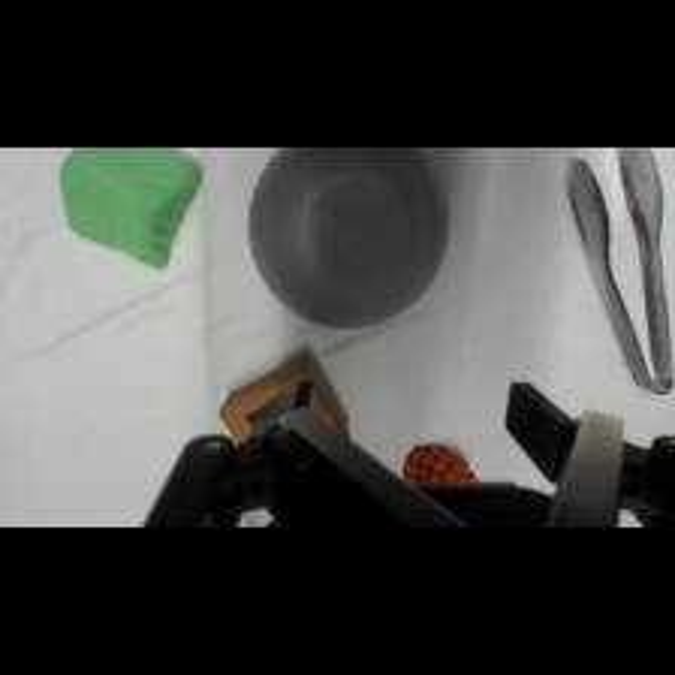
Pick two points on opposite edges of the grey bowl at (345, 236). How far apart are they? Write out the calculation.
Real size ≈ 15.4 cm
Edges: (251, 238), (447, 238)
Size in the image = 447 − 251 = 196 px
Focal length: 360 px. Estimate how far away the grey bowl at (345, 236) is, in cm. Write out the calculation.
Distance = focal length × real size / size in the image = 360 × 15.4 / 196 = 28.3 cm
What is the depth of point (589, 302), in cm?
34.7
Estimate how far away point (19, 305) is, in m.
0.336
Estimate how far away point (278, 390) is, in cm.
32.5
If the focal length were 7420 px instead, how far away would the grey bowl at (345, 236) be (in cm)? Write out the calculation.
Distance = focal length × real size / size in the image = 7420 × 15.4 / 196 = 583.0 cm
